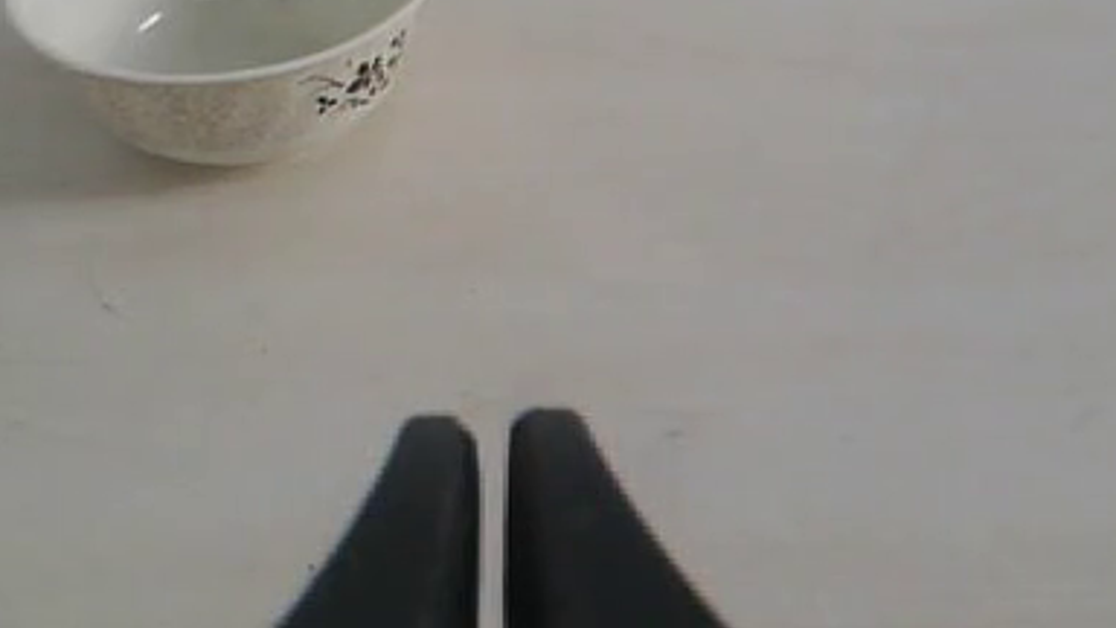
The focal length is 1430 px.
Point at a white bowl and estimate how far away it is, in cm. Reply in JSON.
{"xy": [228, 1], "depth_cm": 47.4}
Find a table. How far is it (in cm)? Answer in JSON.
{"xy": [966, 222], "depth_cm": 40.1}
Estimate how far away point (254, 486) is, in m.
0.329
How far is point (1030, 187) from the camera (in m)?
0.412
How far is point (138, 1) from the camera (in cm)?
45.7
